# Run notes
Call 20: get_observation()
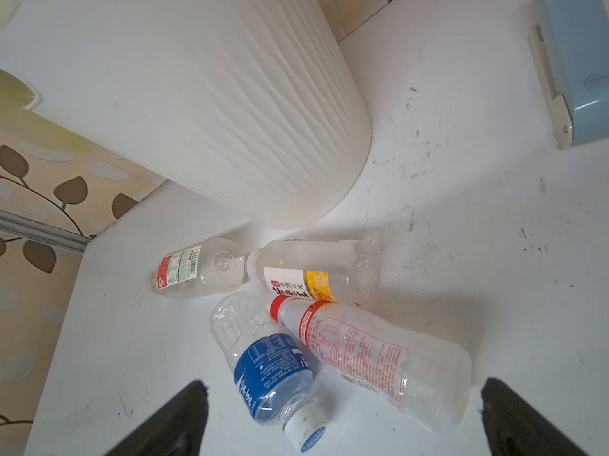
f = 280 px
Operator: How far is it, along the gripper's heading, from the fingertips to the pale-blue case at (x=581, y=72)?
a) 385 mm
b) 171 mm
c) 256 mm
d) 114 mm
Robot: b
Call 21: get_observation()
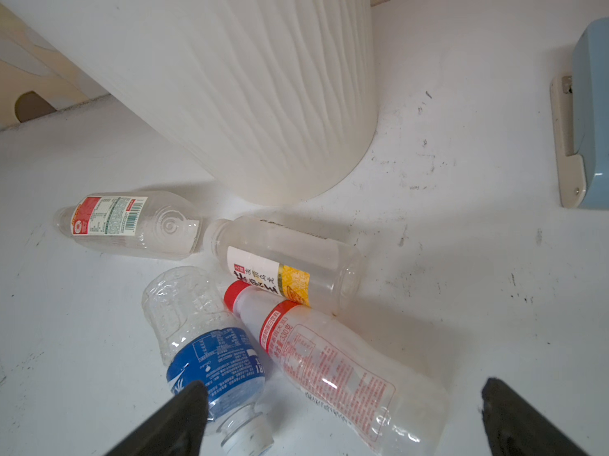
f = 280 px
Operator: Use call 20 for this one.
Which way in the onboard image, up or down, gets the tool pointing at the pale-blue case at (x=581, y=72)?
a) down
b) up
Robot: b
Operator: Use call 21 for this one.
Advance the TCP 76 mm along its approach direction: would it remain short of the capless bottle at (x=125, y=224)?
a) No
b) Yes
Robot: b
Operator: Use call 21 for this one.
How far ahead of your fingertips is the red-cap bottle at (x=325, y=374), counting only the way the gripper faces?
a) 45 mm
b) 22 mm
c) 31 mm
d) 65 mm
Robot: d
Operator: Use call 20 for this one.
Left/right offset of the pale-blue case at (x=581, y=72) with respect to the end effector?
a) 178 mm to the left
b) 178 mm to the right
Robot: b
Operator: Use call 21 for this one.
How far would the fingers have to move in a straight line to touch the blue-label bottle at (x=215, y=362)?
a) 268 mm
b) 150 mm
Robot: b
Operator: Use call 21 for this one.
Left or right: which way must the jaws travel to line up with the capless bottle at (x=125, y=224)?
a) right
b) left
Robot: b
